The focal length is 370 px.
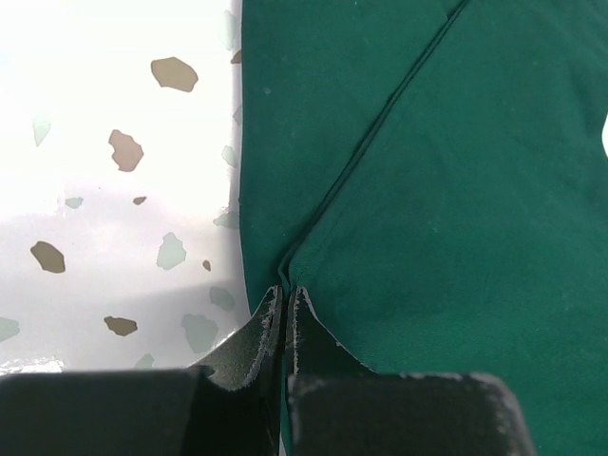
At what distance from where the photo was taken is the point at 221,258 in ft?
0.553

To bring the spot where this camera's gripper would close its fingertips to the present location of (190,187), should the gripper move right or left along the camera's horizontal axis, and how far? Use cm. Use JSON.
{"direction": "left", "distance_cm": 4.4}

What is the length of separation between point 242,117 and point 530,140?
7.08 inches

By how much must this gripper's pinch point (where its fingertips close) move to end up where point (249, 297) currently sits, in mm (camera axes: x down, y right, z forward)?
(6, -20, 23)

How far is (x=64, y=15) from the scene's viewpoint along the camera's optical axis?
13.9 cm

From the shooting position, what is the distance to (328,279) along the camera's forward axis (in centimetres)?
17.9

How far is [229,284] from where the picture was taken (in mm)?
170

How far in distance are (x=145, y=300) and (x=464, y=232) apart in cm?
16.6

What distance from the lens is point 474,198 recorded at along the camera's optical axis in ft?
0.691

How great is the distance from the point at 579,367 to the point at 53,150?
0.999ft

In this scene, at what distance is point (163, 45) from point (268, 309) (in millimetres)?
120

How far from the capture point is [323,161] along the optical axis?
181 mm

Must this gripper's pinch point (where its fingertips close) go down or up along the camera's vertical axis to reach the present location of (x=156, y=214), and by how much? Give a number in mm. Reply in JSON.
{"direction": "up", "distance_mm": 32}

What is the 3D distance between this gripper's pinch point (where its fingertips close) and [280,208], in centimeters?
4.3

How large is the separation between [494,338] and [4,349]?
9.13 inches

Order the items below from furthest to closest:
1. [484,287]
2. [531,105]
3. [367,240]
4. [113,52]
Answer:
[531,105] → [484,287] → [367,240] → [113,52]

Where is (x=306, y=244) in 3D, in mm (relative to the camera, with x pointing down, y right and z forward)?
(6, -2, 174)

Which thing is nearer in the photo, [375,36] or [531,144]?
[375,36]

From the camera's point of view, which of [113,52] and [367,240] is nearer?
[113,52]

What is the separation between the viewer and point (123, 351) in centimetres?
15.3

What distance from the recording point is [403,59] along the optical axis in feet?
0.647

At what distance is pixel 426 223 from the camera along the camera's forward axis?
7.81 inches

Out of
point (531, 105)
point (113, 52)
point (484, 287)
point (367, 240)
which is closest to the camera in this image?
point (113, 52)

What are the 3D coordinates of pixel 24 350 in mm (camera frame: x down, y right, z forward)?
(45, -108, 138)

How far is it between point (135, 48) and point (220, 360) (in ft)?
0.443

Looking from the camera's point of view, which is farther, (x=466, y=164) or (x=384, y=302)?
(x=466, y=164)

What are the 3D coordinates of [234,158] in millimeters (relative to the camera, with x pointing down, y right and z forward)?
(-33, -35, 169)
